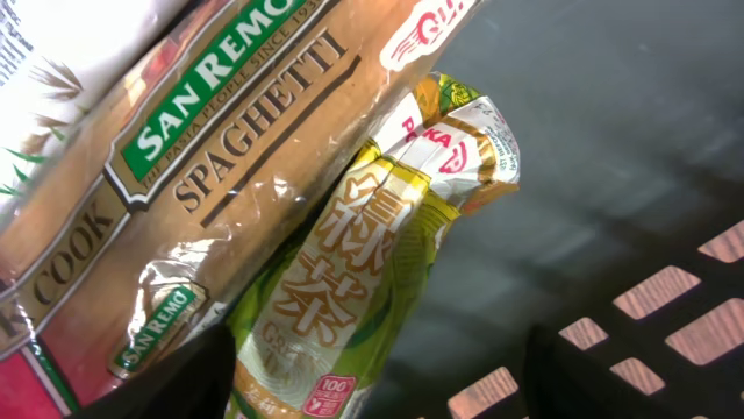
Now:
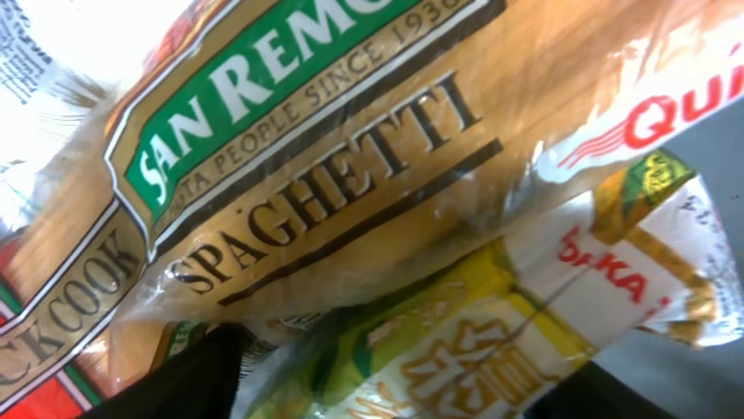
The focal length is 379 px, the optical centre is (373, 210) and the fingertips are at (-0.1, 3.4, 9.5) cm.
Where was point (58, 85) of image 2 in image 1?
[35, 68]
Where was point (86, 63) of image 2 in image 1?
[64, 51]
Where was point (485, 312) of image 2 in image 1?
[362, 171]
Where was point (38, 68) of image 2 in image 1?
[21, 54]
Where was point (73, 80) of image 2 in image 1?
[48, 63]
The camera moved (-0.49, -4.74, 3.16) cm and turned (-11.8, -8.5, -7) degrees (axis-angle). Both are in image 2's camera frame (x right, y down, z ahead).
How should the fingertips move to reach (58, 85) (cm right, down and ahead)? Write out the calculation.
In image 1: (35, 68)
Lens distortion: small
With the camera's turn undone = (35, 68) rotated by (11.8, 8.5, 7) degrees = (118, -45)
Disparity in y = -45 − 85 = -130 px
Pixels from centre = -45 − 210 = -255 px
Depth = (focal length × move down − pixels from centre × move ahead) ÷ disparity = (379 × (-4.74) − (-255) × 3.16) ÷ (-130) = (-1796.46 − (-805.8)) ÷ (-130) = -990.66 ÷ (-130) = 7.6 cm
Right of the camera = (x − centre x) × depth ÷ focal length = (58 − 373) × 7.6 ÷ 379 = -6.3 cm
Down from the camera = (y − centre y) × depth ÷ focal length = (85 − 210) × 7.6 ÷ 379 = -2.5 cm
From the fingertips = (right, down, depth) − fingertips = (-6.3, -2.5, 7.6) − (-0.1, 3.4, 9.5) = (-6.2, -5.9, -1.9) cm
Between the fingers? no
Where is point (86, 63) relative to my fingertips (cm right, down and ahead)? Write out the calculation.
In image 1: (64, 51)
Lens distortion: small
With the camera's turn undone = (64, 51) rotated by (11.8, 8.5, 7) degrees = (144, -63)
Disparity in y = -63 − 63 = -126 px
Pixels from centre = -63 − 210 = -273 px
Depth = (focal length × move down − pixels from centre × move ahead) ÷ disparity = (379 × (-4.74) − (-273) × 3.16) ÷ (-126) = (-1796.46 − (-862.68)) ÷ (-126) = -933.78 ÷ (-126) = 7.4 cm
Right of the camera = (x − centre x) × depth ÷ focal length = (86 − 373) × 7.4 ÷ 379 = -5.6 cm
Down from the camera = (y − centre y) × depth ÷ focal length = (63 − 210) × 7.4 ÷ 379 = -2.9 cm
From the fingertips = (right, down, depth) − fingertips = (-5.6, -2.9, 7.4) − (-0.1, 3.4, 9.5) = (-5.5, -6.3, -2.1) cm
Between the fingers? no
